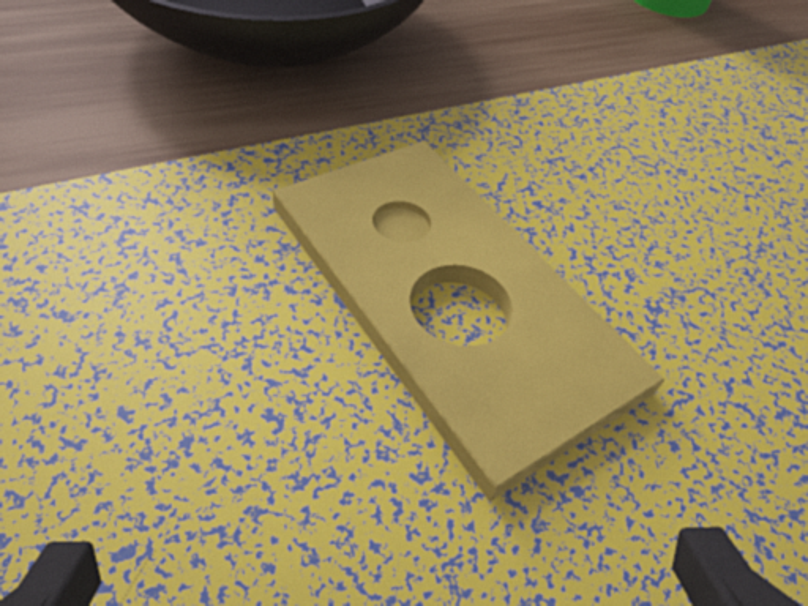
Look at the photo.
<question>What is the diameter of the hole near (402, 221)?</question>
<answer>19 millimeters</answer>
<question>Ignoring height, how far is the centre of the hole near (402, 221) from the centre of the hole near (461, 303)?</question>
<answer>36 millimeters</answer>
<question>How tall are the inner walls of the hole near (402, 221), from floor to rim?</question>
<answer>3 millimeters</answer>
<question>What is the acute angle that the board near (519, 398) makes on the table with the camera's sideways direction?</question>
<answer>57°</answer>
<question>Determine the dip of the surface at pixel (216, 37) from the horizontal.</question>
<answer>62°</answer>
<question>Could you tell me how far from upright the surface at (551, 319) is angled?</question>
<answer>90°</answer>
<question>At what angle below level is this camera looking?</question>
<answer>51°</answer>
